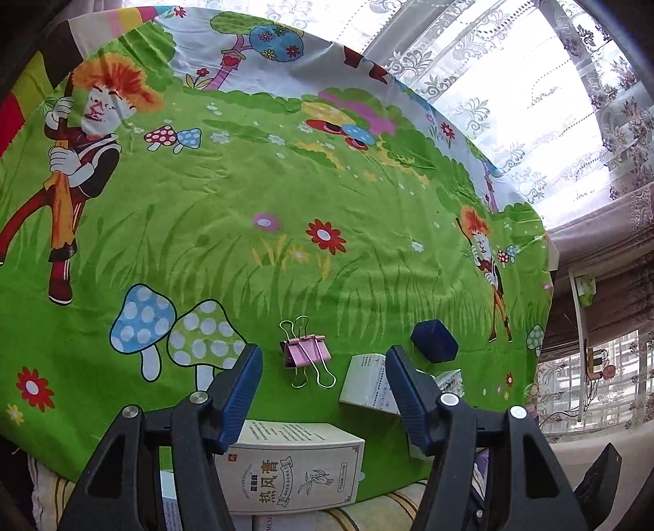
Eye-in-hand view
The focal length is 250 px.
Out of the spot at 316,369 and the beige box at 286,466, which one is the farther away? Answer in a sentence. In this photo, of the spot at 316,369 and the beige box at 286,466, the more distant one is the spot at 316,369.
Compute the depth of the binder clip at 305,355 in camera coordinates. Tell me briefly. The binder clip at 305,355 sits 6.6 in from the camera.
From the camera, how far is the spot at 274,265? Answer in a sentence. The spot at 274,265 lies at roughly 8.0 in from the camera.
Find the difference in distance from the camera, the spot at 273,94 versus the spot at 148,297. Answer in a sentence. The spot at 273,94 is farther from the camera than the spot at 148,297 by 5.0 in.
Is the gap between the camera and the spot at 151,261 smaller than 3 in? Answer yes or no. no
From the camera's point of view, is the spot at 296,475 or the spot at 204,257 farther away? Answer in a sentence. Seen from the camera, of the spot at 204,257 and the spot at 296,475 the further one is the spot at 204,257.
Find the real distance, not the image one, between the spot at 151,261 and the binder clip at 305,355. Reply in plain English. Straight-line distance, the spot at 151,261 to the binder clip at 305,355: 5.2 in.
